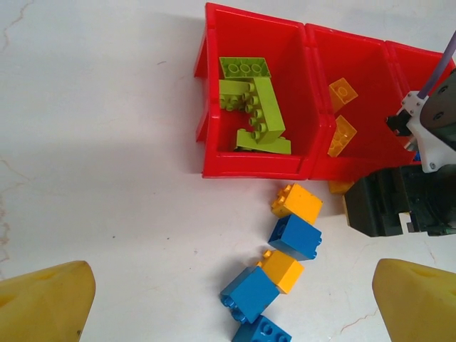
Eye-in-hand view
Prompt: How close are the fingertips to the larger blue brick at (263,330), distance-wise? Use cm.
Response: The larger blue brick at (263,330) is 16.8 cm away.

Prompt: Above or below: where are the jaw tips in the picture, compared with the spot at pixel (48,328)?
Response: The jaw tips appear above the spot at pixel (48,328) in the picture.

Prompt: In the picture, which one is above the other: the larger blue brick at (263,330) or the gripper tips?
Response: The gripper tips appear above the larger blue brick at (263,330) in the picture.

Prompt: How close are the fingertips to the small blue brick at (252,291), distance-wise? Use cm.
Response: The small blue brick at (252,291) is 17.2 cm away.

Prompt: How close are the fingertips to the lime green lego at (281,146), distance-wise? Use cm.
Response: The lime green lego at (281,146) is 23.0 cm away.

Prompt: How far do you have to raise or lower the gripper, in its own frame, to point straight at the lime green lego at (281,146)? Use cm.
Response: For the arm to point straight at the lime green lego at (281,146), its up/down shift in the tool frame is 3.7 cm down.

